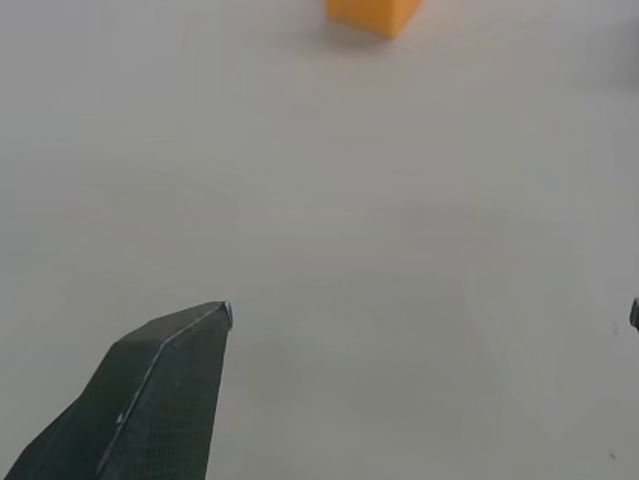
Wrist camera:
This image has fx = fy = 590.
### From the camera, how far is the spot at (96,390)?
68 mm

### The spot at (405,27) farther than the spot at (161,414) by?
140 mm

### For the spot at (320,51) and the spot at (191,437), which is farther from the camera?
The spot at (320,51)

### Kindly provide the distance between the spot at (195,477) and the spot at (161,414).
16 mm

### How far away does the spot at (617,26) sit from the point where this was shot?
200 mm

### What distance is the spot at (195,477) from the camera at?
80 mm

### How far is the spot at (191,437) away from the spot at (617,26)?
198 mm

